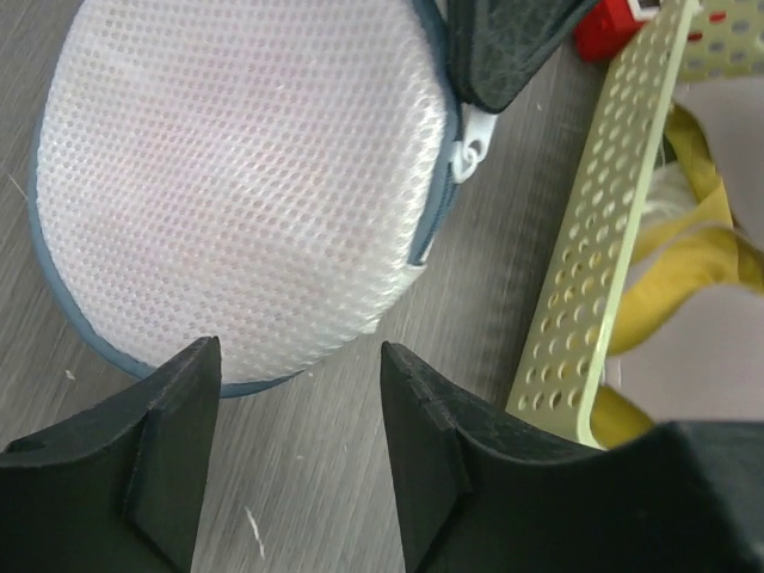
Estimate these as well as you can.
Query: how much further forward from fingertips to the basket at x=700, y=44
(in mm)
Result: 237 mm
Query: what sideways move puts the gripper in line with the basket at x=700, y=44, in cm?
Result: right by 24.5 cm
